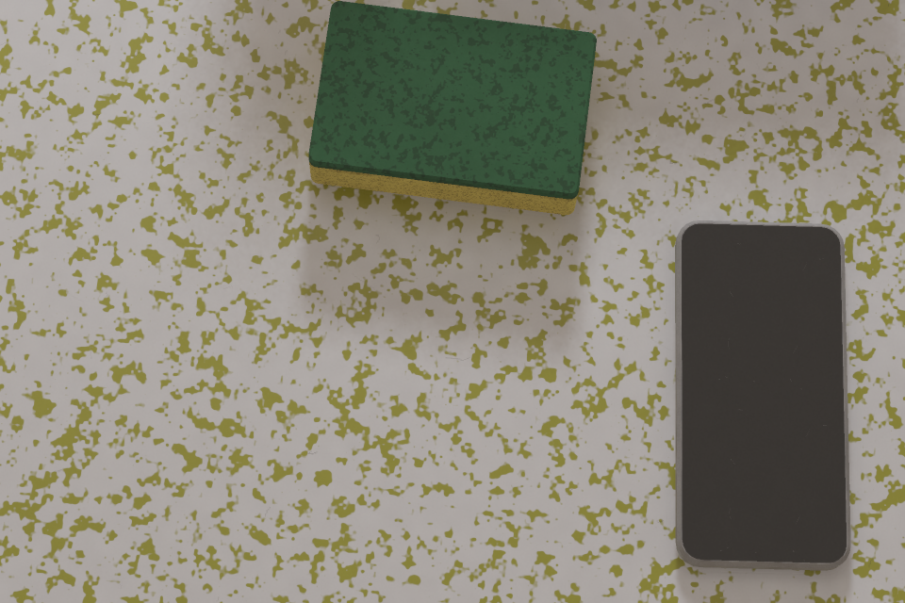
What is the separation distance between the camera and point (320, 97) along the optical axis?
1000 mm

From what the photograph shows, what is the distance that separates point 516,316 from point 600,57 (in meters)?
0.122

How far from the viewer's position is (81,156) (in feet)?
3.349

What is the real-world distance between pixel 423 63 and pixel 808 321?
19.4cm

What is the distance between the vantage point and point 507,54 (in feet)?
3.303

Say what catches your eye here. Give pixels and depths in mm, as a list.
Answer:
- sponge [452,107]: 1000 mm

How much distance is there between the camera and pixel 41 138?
3.355 feet

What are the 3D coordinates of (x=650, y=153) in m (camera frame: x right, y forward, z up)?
(0.085, 1.026, 0.064)

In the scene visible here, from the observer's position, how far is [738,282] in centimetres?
100.3

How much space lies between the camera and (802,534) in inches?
38.36

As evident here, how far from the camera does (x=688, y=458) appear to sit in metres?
0.982

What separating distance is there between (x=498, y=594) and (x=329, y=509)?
0.254 ft

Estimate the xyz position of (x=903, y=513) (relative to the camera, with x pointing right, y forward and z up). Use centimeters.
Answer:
(18.6, 98.6, -8.7)

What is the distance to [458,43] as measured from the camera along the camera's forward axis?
100.7 cm

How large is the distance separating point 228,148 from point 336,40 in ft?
0.217
